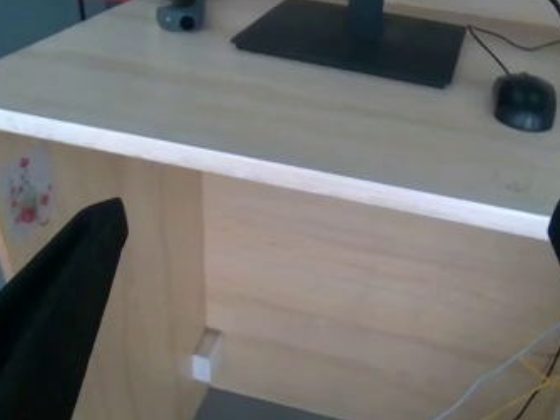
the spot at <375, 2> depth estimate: 59.1 centimeters
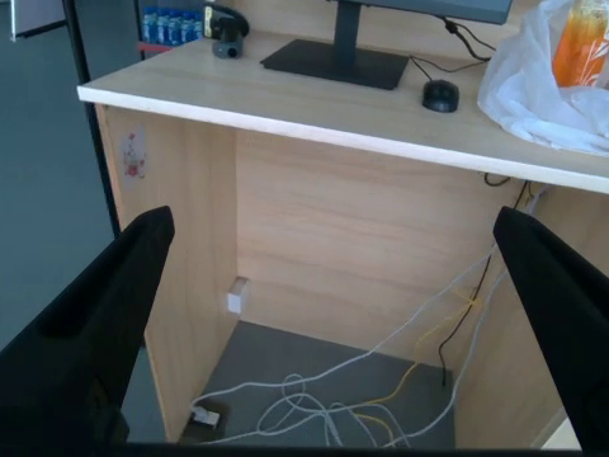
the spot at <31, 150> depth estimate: 220.7 centimeters
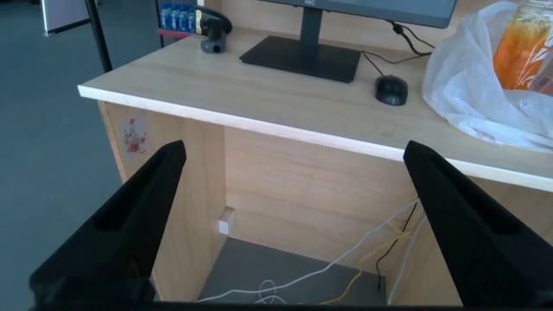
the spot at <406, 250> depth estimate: 100.3 centimeters
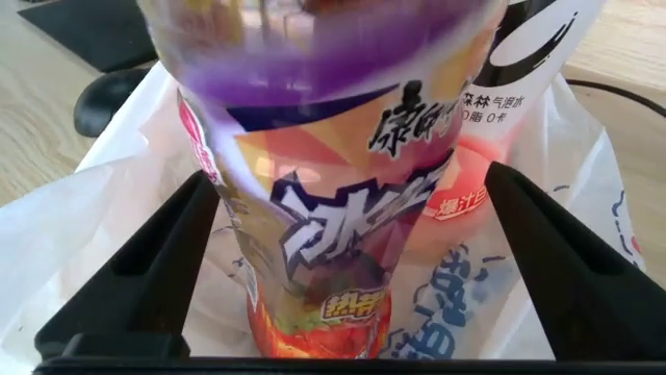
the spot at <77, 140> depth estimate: 26.1 centimeters
